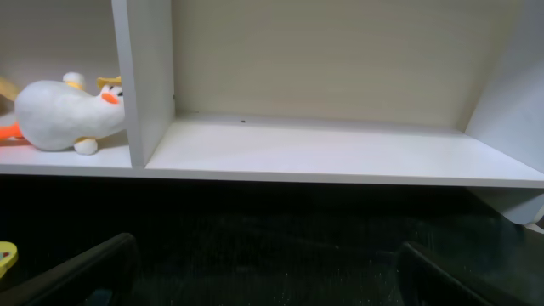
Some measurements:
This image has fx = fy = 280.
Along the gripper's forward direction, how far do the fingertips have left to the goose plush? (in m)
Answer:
Along the gripper's pointing direction, the goose plush lies ahead of the fingertips by 0.194 metres.
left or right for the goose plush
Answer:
Relative to the end effector, the goose plush falls on the left.
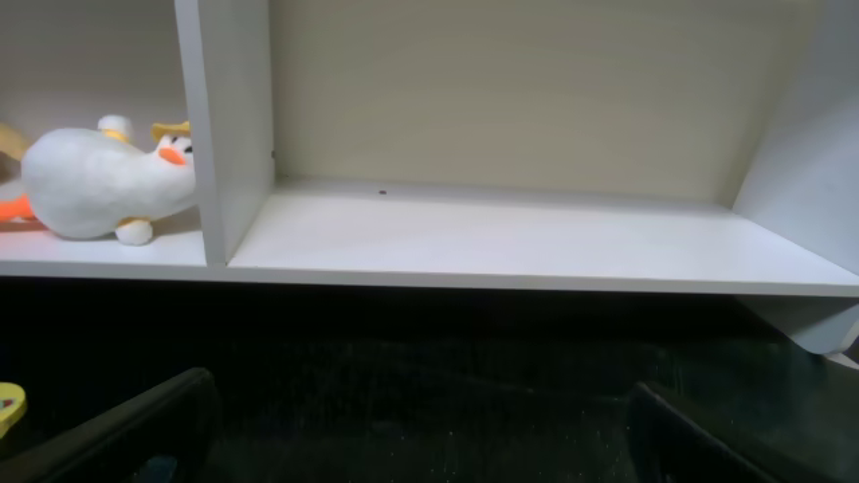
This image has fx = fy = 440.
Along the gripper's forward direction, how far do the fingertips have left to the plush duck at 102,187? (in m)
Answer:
Along the gripper's pointing direction, the plush duck at 102,187 lies ahead of the fingertips by 0.194 metres.
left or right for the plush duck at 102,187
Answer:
Relative to the end effector, the plush duck at 102,187 falls on the left.
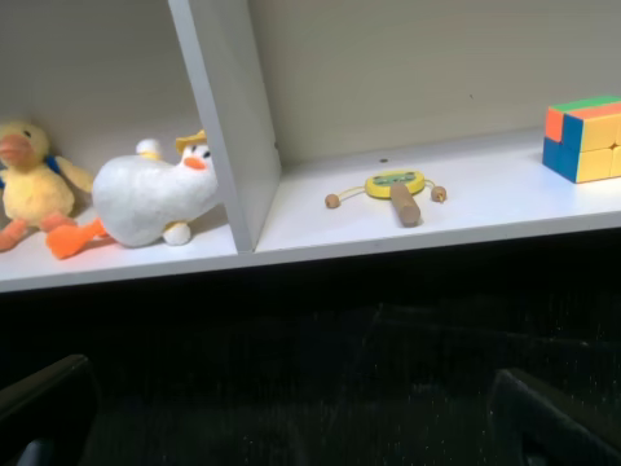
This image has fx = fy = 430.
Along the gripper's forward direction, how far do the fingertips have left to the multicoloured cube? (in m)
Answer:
Along the gripper's pointing direction, the multicoloured cube lies ahead of the fingertips by 0.233 metres.
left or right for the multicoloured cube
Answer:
Relative to the end effector, the multicoloured cube falls on the right.
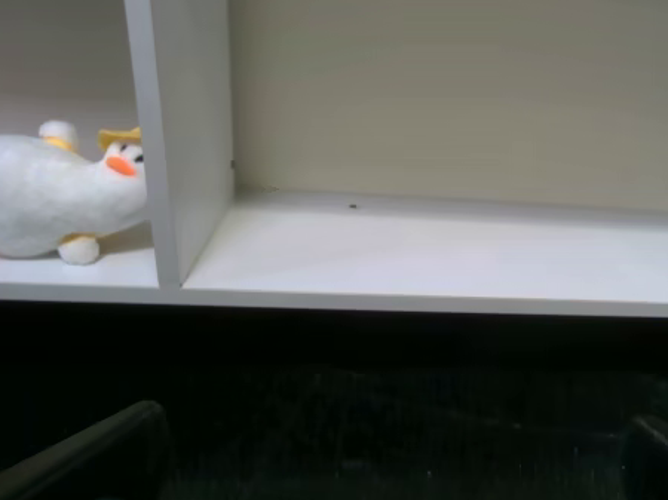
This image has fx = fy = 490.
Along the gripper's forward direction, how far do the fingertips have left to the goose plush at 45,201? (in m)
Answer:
Along the gripper's pointing direction, the goose plush at 45,201 lies ahead of the fingertips by 0.194 metres.
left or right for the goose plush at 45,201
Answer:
Relative to the end effector, the goose plush at 45,201 falls on the left.
